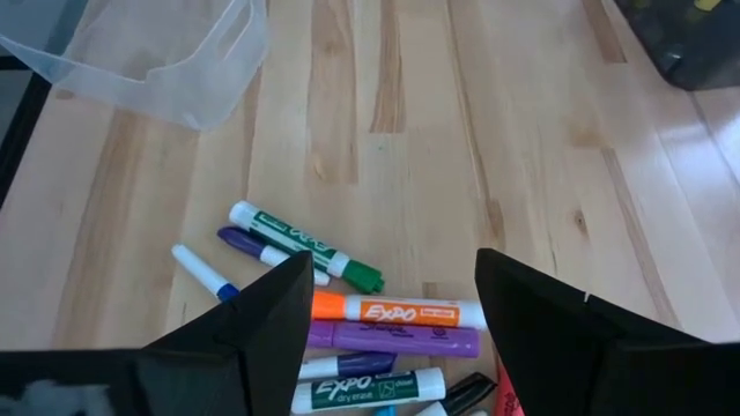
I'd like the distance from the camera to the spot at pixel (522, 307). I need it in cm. 8.2
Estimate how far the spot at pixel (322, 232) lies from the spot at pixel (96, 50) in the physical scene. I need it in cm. 28.6
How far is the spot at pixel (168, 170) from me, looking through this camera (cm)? 30.1
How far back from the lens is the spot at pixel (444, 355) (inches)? 9.3
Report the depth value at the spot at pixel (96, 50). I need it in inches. 13.9
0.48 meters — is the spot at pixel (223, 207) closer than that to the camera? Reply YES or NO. YES
